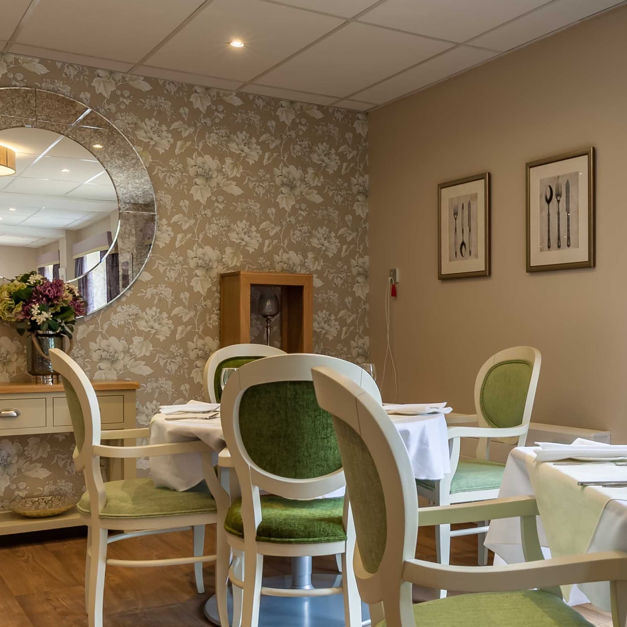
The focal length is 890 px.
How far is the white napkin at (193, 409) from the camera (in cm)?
356.4
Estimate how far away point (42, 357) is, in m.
4.602
